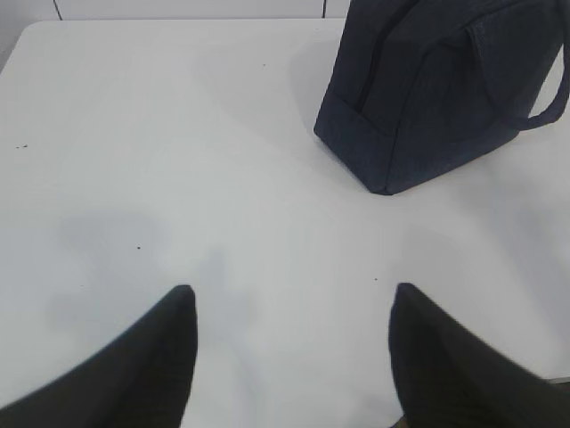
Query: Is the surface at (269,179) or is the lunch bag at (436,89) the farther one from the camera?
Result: The surface at (269,179)
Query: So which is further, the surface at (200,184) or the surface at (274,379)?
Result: The surface at (200,184)
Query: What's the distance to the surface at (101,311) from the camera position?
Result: 37.1 cm
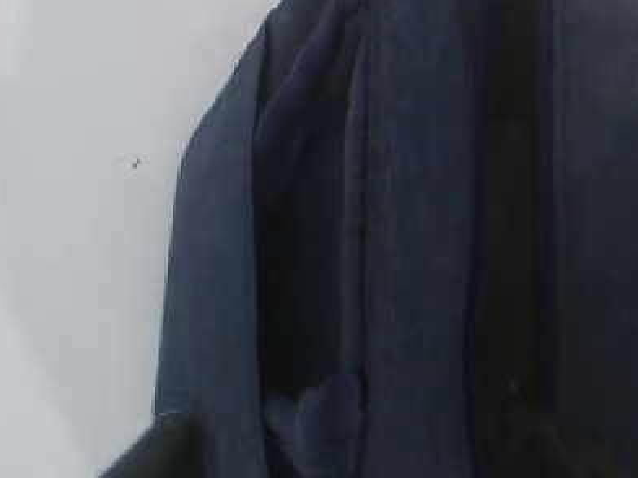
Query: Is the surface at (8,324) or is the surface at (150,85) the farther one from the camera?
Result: The surface at (150,85)
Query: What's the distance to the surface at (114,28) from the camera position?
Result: 36.9 cm
